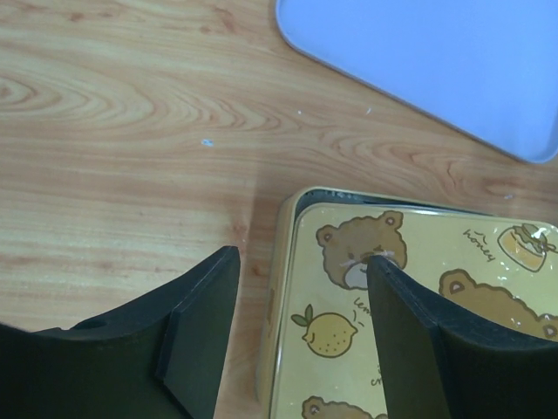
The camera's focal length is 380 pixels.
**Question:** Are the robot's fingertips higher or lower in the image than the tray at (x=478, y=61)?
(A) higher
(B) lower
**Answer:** (B) lower

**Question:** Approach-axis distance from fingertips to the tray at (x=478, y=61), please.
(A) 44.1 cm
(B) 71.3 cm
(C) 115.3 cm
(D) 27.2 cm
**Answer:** (D) 27.2 cm

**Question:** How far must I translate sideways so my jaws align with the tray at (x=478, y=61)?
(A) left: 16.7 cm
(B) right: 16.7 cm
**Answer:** (B) right: 16.7 cm

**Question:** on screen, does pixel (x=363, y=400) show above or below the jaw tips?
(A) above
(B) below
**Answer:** (B) below

